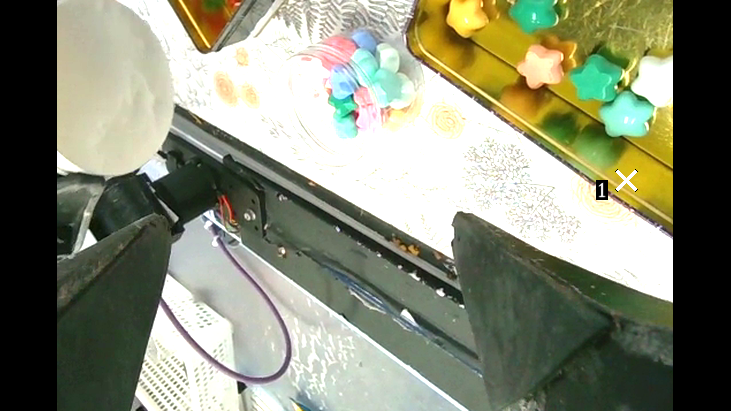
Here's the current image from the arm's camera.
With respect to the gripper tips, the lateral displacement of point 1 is 0.144 meters to the right.
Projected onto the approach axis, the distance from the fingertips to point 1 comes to 0.057 meters.
